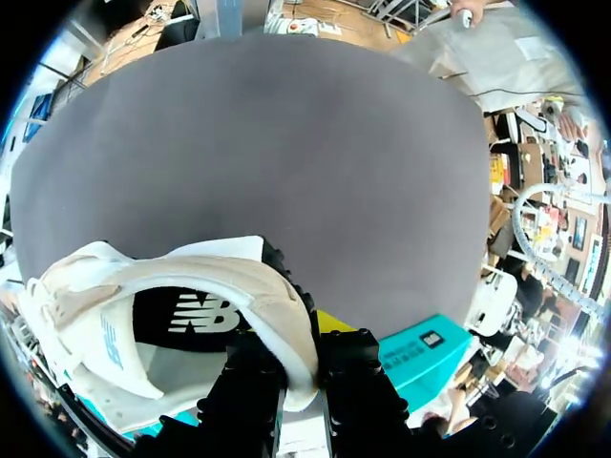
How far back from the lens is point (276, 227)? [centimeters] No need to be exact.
It's roughly 29 centimeters from the lens.
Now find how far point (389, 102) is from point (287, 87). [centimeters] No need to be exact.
That's roughly 19 centimeters.
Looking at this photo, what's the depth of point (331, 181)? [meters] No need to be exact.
Looks like 0.30 meters.
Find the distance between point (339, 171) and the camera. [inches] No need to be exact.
Roughly 12 inches from the viewpoint.
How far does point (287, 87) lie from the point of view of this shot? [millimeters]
About 252 millimeters from the camera.
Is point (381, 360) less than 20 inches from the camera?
yes
